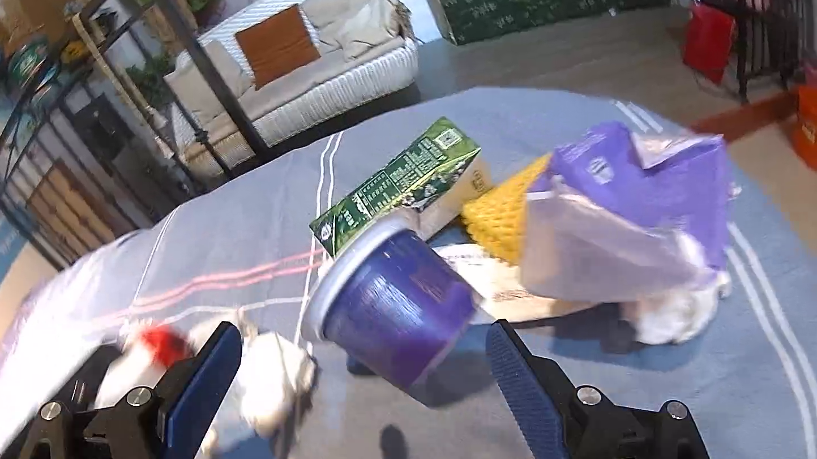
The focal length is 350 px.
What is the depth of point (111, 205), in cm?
96.4
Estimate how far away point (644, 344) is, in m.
0.13
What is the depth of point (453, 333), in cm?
13.0
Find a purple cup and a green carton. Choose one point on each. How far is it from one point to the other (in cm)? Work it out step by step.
Purple cup: pixel (398, 304), depth ≈ 13.2 cm
Green carton: pixel (403, 185), depth ≈ 21.0 cm
Gap in the image plane ≈ 5.8 cm
Depth gap = 21.0 − 13.2 = 7.8 cm
Distance = √(gap in the image plane² + depth gap²) = √(5.8² + 7.8²) = 9.7 cm
